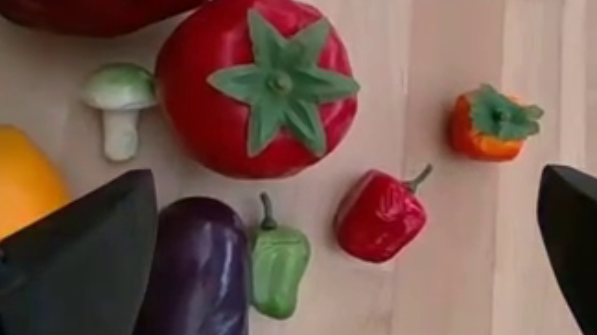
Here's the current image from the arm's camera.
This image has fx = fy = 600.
If the orange pepper at (491, 122) stays put and the purple eggplant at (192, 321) is nudged so they touch, which way is the purple eggplant nudged, right or left, as the camera sees it?
1: right
2: left
1
If we cropped this photo down to only its left half, would the purple eggplant still be in it?
1: yes
2: no
1
If you walked around to the far side and faced the camera, would the small red pepper at (380, 221) be on your left or right relative to the orange pepper at (491, 122)?
1: right
2: left
1
Suppose the small red pepper at (380, 221) gets packed so it sits right over the small green pepper at (280, 251). In the photo, does the small red pepper at (380, 221) move left or right?
1: right
2: left
2
